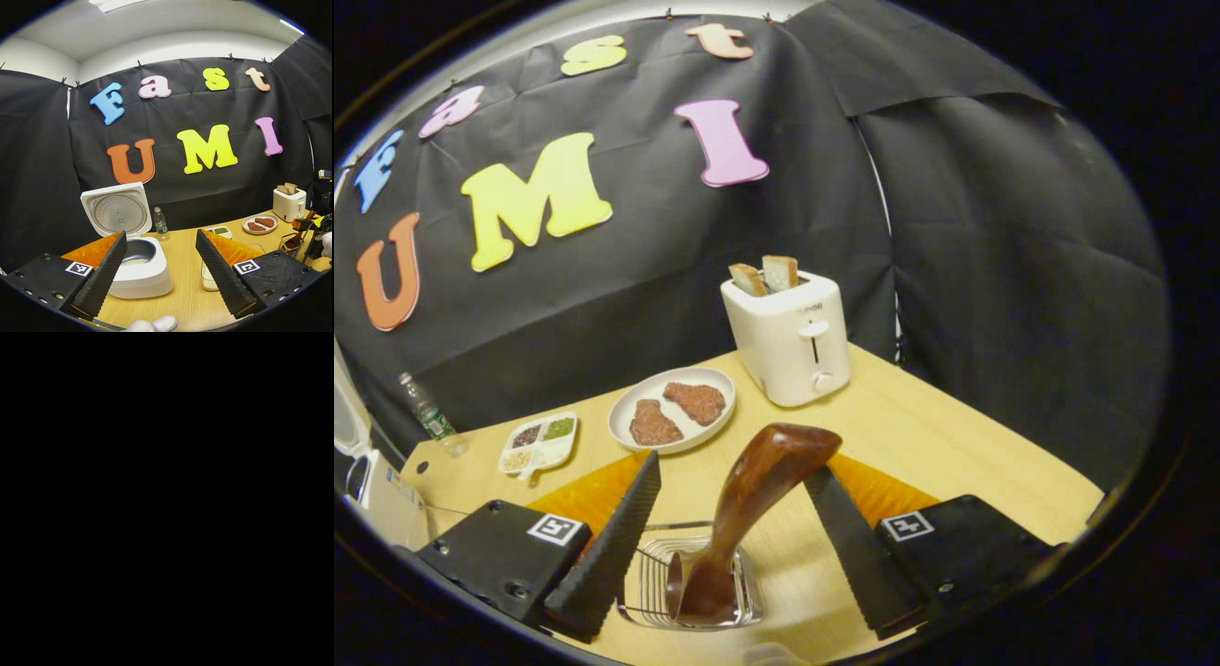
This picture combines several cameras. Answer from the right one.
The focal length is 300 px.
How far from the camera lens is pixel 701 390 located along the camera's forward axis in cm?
43.1

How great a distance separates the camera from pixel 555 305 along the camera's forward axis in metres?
0.496

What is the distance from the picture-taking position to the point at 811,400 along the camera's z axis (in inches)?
15.04

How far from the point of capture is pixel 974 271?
65.0 centimetres

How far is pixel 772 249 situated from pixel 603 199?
1.369ft

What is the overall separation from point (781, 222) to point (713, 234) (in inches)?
7.03

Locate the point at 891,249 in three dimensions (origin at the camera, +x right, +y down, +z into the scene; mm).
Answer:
(374, -302, 873)

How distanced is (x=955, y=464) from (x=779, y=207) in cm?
69.4

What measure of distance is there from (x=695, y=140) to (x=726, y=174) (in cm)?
13.3

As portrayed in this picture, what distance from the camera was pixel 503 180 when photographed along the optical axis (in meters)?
0.361

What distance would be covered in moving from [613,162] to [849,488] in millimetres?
748

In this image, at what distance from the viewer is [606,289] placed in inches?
21.43

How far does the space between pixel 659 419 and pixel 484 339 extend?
481 mm

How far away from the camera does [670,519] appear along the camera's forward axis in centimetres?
22.9

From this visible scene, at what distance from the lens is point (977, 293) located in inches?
26.25

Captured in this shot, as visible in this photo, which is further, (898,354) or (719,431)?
(898,354)

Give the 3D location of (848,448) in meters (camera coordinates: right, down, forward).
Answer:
(0.081, 0.137, 0.292)

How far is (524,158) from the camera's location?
374mm

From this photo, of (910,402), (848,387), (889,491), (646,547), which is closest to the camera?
(889,491)

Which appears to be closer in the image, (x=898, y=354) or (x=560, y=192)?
(x=560, y=192)

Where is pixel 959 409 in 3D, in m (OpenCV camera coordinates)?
(0.226, 0.101, 0.301)

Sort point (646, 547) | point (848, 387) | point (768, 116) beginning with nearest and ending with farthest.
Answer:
1. point (646, 547)
2. point (848, 387)
3. point (768, 116)

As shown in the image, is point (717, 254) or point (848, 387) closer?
point (848, 387)
